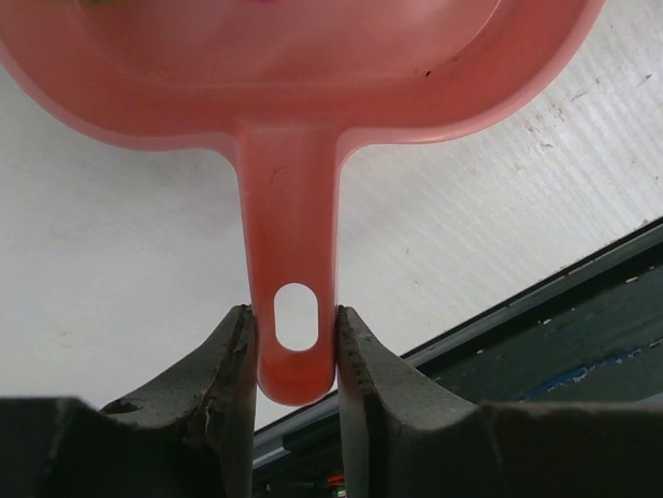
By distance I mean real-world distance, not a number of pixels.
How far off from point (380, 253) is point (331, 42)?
9.5 centimetres

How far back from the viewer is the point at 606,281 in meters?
0.243

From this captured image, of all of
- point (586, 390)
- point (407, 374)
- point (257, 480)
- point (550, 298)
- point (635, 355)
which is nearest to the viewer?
point (407, 374)

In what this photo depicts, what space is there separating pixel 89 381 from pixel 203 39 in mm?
212

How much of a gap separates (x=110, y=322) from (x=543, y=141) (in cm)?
20.9

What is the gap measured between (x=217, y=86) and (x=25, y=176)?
0.282ft

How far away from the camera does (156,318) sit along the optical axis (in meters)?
0.228

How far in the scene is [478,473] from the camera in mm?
35

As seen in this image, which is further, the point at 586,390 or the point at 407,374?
the point at 586,390

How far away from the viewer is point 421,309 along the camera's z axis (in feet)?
0.774

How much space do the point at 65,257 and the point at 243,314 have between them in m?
0.117

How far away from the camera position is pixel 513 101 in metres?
0.110

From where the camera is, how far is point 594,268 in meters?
0.238

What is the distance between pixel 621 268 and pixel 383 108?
18.2 cm

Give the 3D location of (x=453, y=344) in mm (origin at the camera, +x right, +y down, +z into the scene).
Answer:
(73, 57, 276)

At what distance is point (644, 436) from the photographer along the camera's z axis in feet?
0.110

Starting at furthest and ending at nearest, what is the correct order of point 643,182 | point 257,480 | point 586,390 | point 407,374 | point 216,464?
point 257,480, point 586,390, point 643,182, point 407,374, point 216,464

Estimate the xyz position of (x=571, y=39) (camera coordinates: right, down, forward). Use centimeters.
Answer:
(5.3, -4.6, 10.5)

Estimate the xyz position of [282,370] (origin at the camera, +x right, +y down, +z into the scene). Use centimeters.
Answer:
(-1.4, 3.6, 13.5)

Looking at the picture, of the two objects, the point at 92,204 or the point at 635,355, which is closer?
the point at 92,204

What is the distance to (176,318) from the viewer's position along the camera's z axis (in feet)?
0.750

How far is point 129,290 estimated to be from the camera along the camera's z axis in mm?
213

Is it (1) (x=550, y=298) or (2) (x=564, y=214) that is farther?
(1) (x=550, y=298)
